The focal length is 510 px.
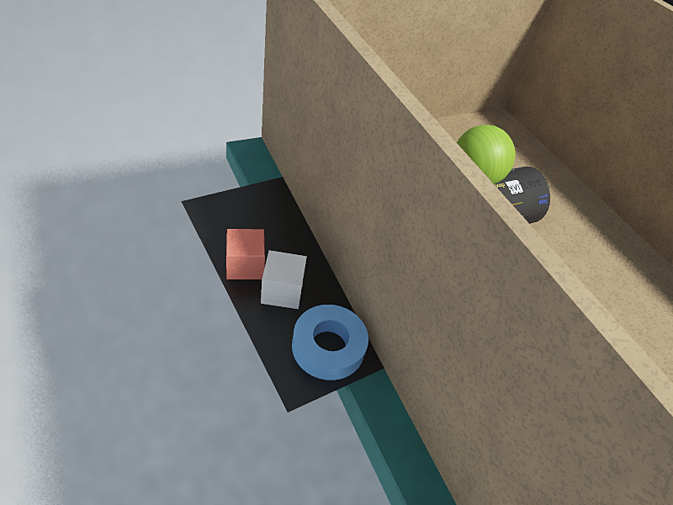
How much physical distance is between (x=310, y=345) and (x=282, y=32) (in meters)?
0.309

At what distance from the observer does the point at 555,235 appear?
598mm

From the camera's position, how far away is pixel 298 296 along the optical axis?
0.463 metres

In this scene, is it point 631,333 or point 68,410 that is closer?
point 631,333

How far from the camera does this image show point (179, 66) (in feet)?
6.262

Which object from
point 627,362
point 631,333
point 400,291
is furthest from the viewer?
point 631,333

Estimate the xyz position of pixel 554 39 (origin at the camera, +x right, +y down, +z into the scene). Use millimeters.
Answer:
(290, -283, 672)

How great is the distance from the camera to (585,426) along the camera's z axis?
0.800 feet

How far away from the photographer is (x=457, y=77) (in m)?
0.694

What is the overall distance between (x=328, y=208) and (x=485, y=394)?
24.1cm

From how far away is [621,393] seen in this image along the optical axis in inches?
8.68

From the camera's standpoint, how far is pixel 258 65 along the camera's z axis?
1.995 m

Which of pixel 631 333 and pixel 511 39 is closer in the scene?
pixel 631 333

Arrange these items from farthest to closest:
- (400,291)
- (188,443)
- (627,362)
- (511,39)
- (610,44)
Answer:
1. (188,443)
2. (511,39)
3. (610,44)
4. (400,291)
5. (627,362)

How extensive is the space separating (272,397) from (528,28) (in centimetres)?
82.8

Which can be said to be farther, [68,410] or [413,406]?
[68,410]

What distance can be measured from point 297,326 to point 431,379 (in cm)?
12.8

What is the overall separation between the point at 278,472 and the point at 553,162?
0.741 metres

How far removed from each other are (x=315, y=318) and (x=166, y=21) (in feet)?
6.860

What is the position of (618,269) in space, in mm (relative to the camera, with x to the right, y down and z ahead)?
(320, 20, 573)

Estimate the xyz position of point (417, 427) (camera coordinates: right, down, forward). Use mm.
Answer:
(66, 142, 412)

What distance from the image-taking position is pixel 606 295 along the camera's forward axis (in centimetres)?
54.3

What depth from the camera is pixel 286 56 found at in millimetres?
507
